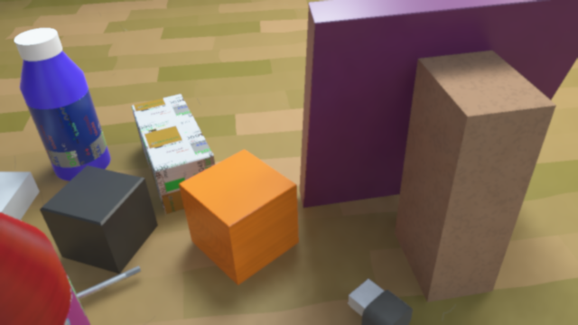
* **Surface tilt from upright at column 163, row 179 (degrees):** 0
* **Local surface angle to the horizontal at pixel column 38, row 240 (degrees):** 61
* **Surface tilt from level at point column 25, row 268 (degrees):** 60
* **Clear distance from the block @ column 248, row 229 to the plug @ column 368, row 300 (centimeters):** 6
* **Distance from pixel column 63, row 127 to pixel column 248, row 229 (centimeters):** 19
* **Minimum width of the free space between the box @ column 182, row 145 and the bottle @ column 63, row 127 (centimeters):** 3
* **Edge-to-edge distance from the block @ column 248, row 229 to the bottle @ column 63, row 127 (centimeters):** 13
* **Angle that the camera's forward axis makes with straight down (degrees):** 52
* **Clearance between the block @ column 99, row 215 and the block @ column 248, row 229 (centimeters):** 3
